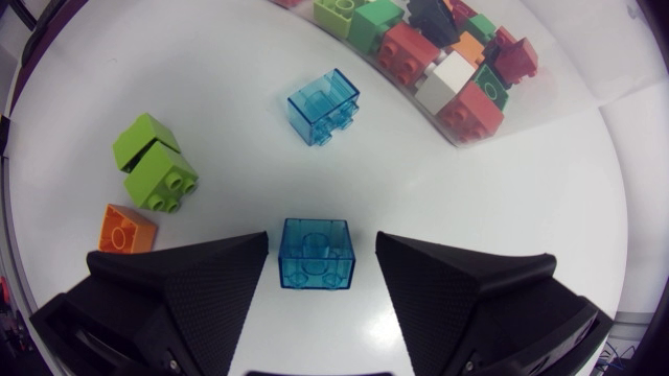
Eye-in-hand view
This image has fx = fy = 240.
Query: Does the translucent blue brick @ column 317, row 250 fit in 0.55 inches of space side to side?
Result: no
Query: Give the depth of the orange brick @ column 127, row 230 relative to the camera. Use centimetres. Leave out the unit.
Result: 10.0
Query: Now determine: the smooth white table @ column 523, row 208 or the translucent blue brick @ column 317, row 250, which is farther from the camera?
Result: smooth white table
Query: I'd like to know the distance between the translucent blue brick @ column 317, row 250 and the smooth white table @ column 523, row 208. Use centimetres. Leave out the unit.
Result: 16.7
